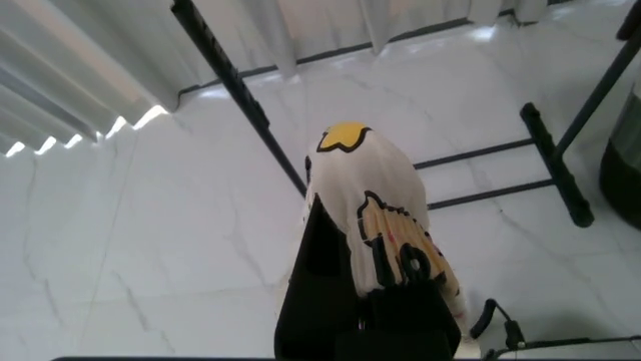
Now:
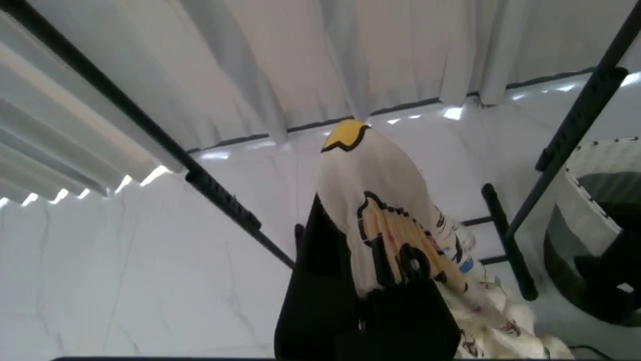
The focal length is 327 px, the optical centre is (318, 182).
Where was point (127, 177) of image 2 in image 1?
[120, 119]
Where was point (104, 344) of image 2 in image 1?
[95, 290]
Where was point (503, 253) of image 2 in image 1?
[548, 177]
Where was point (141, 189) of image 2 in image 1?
[135, 132]
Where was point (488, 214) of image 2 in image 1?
[528, 136]
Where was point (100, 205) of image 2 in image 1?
[90, 151]
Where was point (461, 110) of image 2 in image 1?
[492, 31]
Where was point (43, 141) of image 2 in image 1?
[21, 68]
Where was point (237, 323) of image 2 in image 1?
[242, 263]
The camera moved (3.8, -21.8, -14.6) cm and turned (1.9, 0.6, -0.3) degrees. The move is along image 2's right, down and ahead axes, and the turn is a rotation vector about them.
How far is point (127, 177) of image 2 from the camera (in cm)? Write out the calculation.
Same point in image 1: (120, 119)
Lens distortion: small
Corrected for the turn = (120, 119) rotated by (-1.9, -0.6, 0.3) degrees = (117, 129)
Parallax in y = 129 - 177 = -48 px
Pixels from centre = 129 - 182 = -53 px
Depth = (focal length · move down - pixels from centre · move ahead) / parallax = (327 · (-21.8) - (-53) · (-14.6)) / (-48) = (-7128.6 - 773.8) / (-48) = -7902.4 / (-48) = 164.6 cm
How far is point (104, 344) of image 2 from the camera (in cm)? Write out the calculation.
Same point in image 1: (95, 290)
Lens distortion: small
Corrected for the turn = (95, 290) rotated by (-1.9, -0.6, 0.3) degrees = (87, 302)
Parallax in y = 302 - 344 = -42 px
Pixels from centre = 302 - 182 = 120 px
Depth = (focal length · move down - pixels from centre · move ahead) / parallax = (327 · (-21.8) - 120 · (-14.6)) / (-42) = (-7128.6 - (-1752)) / (-42) = -5376.6 / (-42) = 128.0 cm
